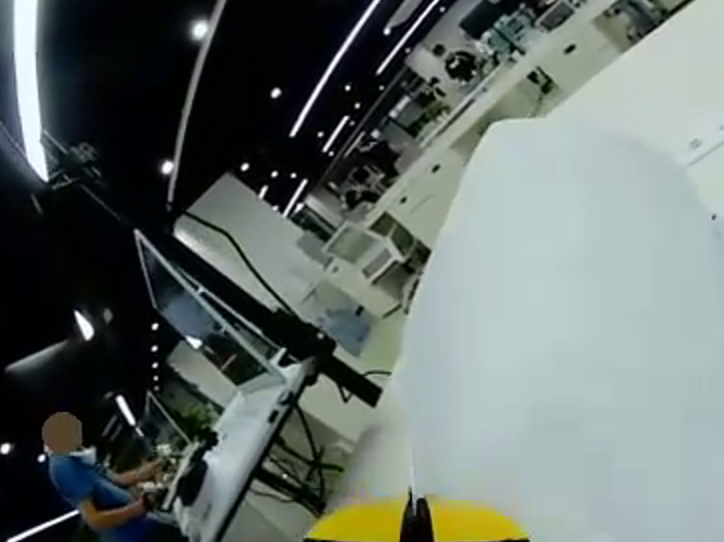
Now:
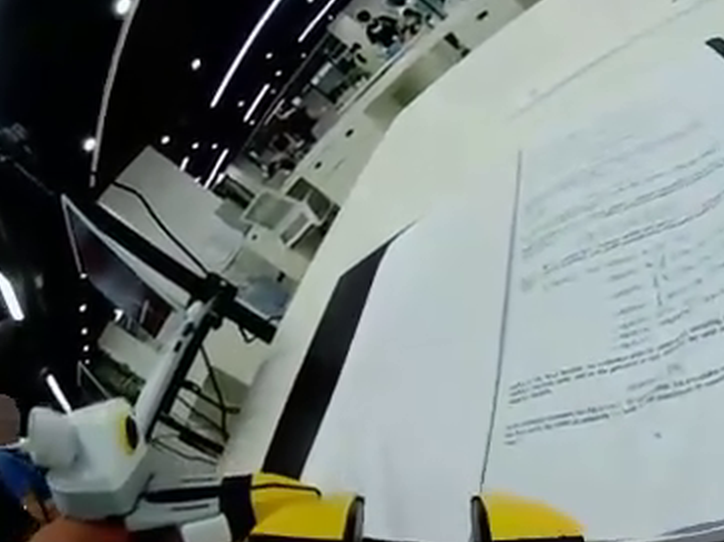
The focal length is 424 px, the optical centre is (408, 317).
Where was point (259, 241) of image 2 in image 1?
[339, 274]
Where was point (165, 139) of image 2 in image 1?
[244, 165]
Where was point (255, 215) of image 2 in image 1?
[336, 247]
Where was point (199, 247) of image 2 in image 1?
[277, 278]
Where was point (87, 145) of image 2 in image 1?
[164, 167]
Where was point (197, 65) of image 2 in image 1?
[276, 93]
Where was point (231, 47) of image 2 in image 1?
[309, 77]
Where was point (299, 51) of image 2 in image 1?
[377, 83]
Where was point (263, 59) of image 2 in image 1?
[341, 90]
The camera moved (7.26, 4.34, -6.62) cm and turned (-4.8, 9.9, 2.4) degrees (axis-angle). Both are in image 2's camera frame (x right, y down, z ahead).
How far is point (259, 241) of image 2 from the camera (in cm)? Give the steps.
In image 1: (339, 274)
Lens distortion: too large to triangulate
Depth by eye ≈ 346.8 cm
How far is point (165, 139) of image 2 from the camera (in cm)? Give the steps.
In image 1: (244, 165)
Lens distortion: too large to triangulate
Depth by eye ≈ 450.2 cm
